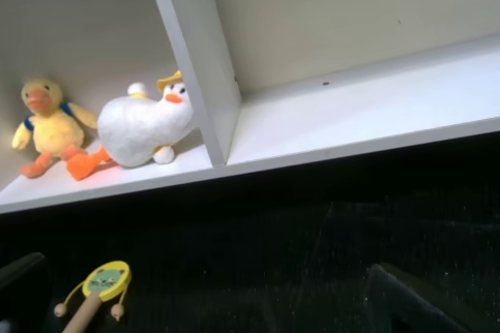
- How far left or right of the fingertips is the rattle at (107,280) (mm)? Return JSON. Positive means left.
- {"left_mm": 110}
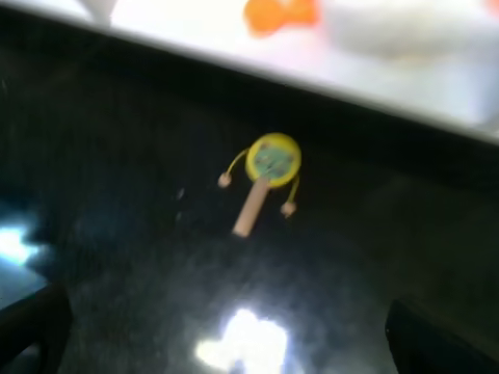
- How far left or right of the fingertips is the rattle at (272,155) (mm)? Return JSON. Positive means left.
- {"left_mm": -33}
